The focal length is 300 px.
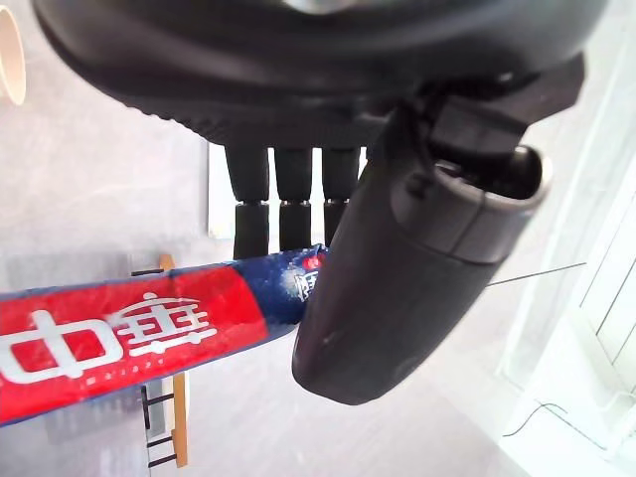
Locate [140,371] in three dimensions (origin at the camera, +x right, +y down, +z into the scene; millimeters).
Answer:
(-42, 28, 70)

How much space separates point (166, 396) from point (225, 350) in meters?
0.331

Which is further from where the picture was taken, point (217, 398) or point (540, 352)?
point (540, 352)

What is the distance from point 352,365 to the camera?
77 mm

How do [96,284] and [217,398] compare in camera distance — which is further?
[217,398]

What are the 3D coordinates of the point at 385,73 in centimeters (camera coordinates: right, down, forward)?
(1.0, -2.6, 4.3)

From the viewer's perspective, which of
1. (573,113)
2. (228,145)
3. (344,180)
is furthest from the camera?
(573,113)

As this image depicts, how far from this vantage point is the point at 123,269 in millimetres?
387

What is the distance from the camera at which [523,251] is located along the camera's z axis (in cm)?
77.9

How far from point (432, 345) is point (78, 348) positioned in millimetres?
81

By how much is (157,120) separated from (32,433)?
46.8 centimetres

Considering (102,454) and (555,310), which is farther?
(555,310)

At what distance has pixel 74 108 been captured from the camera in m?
0.307

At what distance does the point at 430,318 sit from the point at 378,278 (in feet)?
0.049

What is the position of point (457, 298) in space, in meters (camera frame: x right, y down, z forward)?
(0.028, 0.010, 0.060)

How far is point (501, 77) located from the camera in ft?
0.137

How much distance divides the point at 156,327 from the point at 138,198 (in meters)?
0.354

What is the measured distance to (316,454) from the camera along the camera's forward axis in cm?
69.3

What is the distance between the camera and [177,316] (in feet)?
0.257

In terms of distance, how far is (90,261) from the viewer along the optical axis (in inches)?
14.47

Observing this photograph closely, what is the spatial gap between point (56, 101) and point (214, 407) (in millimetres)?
498

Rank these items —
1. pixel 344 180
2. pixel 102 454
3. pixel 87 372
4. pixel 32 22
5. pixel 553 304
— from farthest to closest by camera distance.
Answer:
pixel 553 304 → pixel 102 454 → pixel 32 22 → pixel 344 180 → pixel 87 372

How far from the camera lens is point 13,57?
25.1cm
